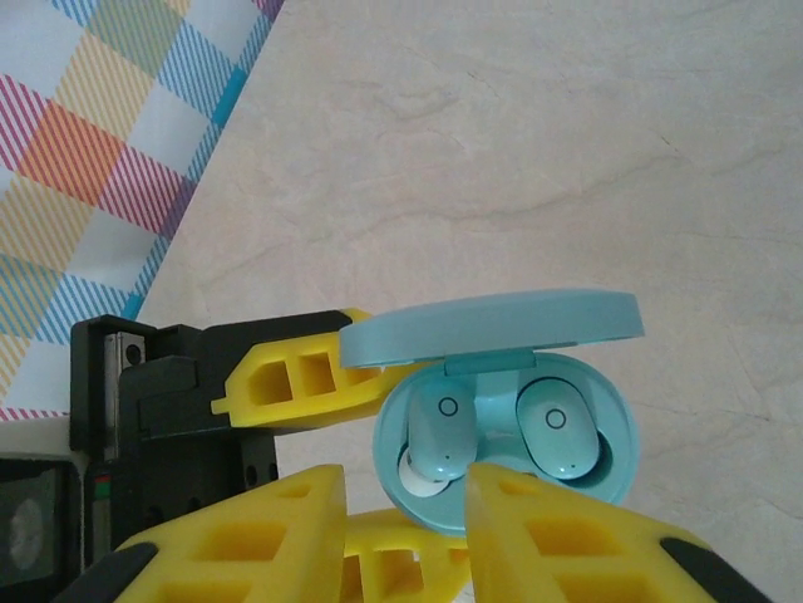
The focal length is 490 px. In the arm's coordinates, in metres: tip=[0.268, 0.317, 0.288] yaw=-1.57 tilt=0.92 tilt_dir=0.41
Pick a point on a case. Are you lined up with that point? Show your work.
Case: pixel (498, 427)
Spot straight below the gripper: (431, 489)
Gap right in the image ≈ 0.015 m
Gap up in the image ≈ 0.012 m
Image right, in the arm's axes = (cos(yaw), sin(yaw)) = (cos(-1.57), sin(-1.57)) = (0.001, -1.000)
Image up, in the arm's axes = (-sin(yaw), cos(yaw)) = (1.000, 0.001)
Move = gap right × image right + gap up × image up = 0.015 × (0.001, -1.000) + 0.012 × (1.000, 0.001) = (0.012, -0.015) m
New position = tip + move = (0.268, 0.317) + (0.012, -0.015) = (0.280, 0.302) m
Distance to move = √(0.012² + (-0.015)²) = 0.019 m
Lined up (within 0.02 m)? 0.019 < 0.02, so yes
